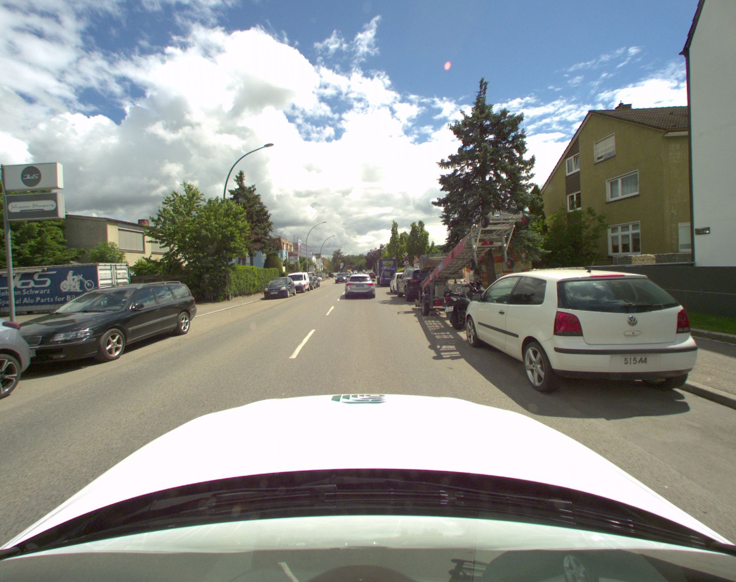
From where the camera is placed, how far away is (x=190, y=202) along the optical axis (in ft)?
62.8

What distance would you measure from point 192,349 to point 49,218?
691cm

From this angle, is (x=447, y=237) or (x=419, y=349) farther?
(x=447, y=237)

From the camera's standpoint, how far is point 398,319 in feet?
34.8

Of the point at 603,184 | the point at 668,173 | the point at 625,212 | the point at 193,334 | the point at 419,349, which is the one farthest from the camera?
the point at 603,184

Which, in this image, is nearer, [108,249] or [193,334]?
[193,334]

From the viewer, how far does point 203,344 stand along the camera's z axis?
7473 millimetres

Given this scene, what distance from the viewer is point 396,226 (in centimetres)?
5936

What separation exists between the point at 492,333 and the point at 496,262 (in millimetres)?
16994

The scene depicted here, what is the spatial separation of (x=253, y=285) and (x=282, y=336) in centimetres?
1891

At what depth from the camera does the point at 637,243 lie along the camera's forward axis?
745 inches

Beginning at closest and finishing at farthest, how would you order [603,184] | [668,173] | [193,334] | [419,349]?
[419,349] → [193,334] → [668,173] → [603,184]

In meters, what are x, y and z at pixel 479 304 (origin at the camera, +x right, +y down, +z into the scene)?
(2.05, 0.24, 6.21)

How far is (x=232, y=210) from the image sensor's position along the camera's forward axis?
781 inches

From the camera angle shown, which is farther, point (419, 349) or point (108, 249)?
point (108, 249)

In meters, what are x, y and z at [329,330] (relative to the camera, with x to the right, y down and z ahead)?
(-1.07, 1.04, 8.98)

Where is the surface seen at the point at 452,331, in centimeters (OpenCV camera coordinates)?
(204, 98, 822)

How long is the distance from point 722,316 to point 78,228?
32.2 meters

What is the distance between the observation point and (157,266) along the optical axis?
1862cm

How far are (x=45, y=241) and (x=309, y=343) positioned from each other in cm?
2211

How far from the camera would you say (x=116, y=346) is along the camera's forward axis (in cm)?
636

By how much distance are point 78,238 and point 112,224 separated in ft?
7.57

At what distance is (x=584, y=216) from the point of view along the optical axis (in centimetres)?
1900
